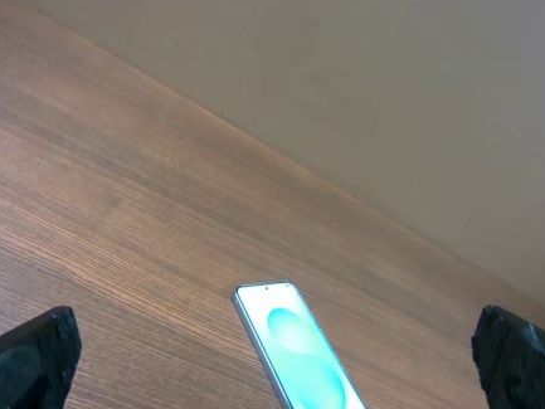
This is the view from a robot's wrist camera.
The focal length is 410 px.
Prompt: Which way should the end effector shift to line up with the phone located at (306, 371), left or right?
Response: Right, no doubt.

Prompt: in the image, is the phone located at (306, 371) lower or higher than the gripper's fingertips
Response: In the image, the phone located at (306, 371) appears lower than the gripper's fingertips.

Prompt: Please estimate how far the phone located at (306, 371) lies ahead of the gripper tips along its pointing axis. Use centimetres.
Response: 14.8 cm or so.

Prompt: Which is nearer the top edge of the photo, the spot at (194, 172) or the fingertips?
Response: The spot at (194, 172) is nearer the top of the photo than the fingertips.

